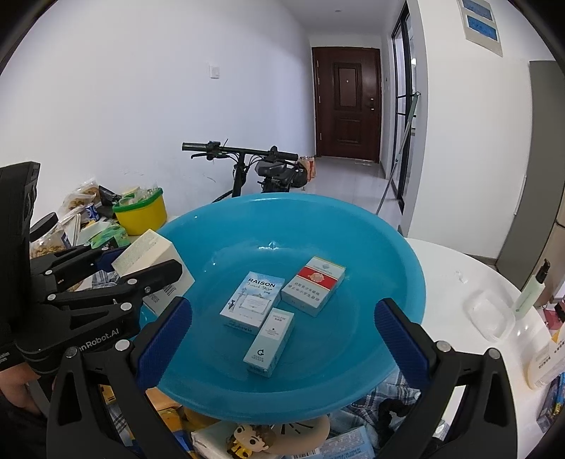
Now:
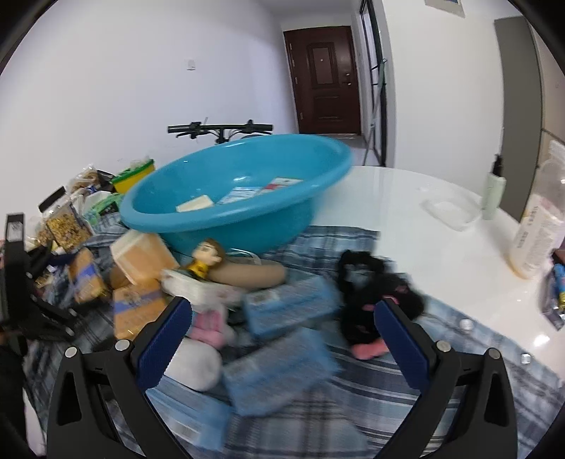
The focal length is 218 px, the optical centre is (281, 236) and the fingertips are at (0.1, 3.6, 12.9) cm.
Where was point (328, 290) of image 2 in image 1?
[369, 441]
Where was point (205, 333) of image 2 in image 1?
out of view
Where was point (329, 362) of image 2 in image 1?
out of view
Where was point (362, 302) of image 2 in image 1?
out of view
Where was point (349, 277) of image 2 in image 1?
[391, 423]
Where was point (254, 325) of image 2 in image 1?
out of view
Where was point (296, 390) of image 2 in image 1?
out of view
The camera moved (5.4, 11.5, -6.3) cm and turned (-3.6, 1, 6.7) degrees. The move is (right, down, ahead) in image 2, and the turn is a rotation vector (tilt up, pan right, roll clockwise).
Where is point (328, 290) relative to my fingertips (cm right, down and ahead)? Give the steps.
Same point in image 1: (369, 441)
Lens distortion: too large to triangulate
Estimated depth ≈ 19.0 cm
Right of the camera ≈ 4.3 cm
Down from the camera ≈ 4.9 cm
Offset = (right, down, depth) − fingertips = (4.3, 4.9, 19.0) − (0.1, 3.6, 12.9) = (4.2, 1.3, 6.1) cm
Between the fingers? no
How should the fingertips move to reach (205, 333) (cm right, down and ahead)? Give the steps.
Same point in image 1: out of view, so can't triangulate
Estimated depth ≈ 15.4 cm
Right of the camera ≈ -6.1 cm
Down from the camera ≈ 7.8 cm
Offset = (right, down, depth) − fingertips = (-6.1, 7.8, 15.4) − (0.1, 3.6, 12.9) = (-6.2, 4.2, 2.5) cm
Between the fingers? no
